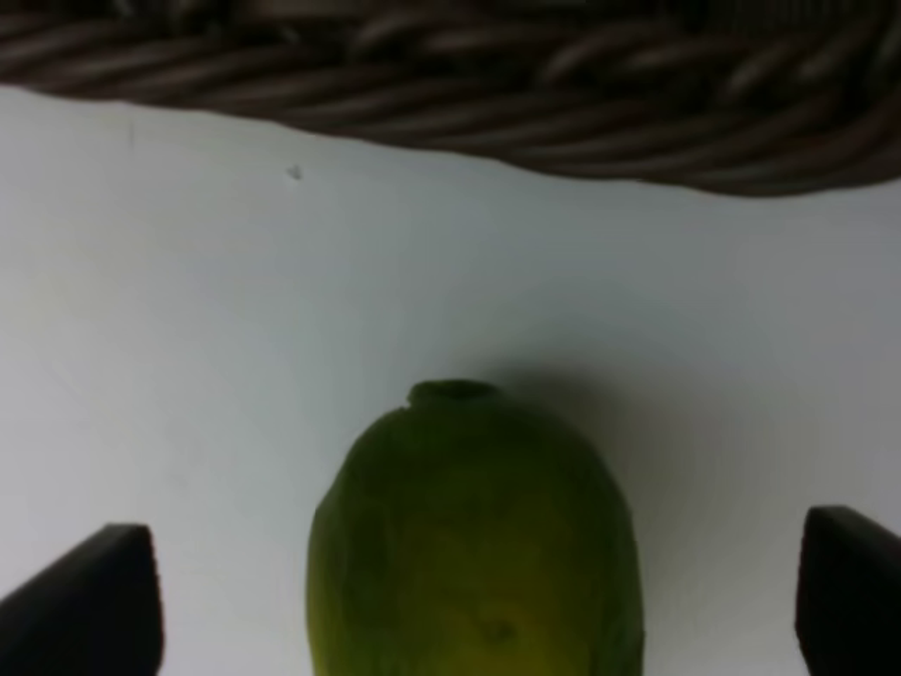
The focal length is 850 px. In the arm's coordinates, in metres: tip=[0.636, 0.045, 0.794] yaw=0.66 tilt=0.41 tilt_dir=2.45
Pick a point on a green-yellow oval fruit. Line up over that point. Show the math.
Green-yellow oval fruit: at (473, 542)
Where the gripper would land: (487, 540)
Gap right in the image ≈ -0.003 m
Gap up in the image ≈ 0.000 m
Image right, in the arm's axes = (cos(yaw), sin(yaw)) = (cos(0.66), sin(0.66)) = (0.790, 0.613)
Image up, in the arm's axes = (-sin(yaw), cos(yaw)) = (-0.613, 0.790)
Move = gap right * image right + gap up * image up = -0.003 * (0.790, 0.613) + 0.000 * (-0.613, 0.790) = (-0.002, -0.002) m
Target = tip + move = (0.636, 0.045) + (-0.002, -0.002) = (0.634, 0.043) m
Length of the move = sqrt((-0.002)^2 + (-0.002)^2) = 0.003 m
Lined up before moving (within 0.02 m)? 0.003 < 0.02, so yes
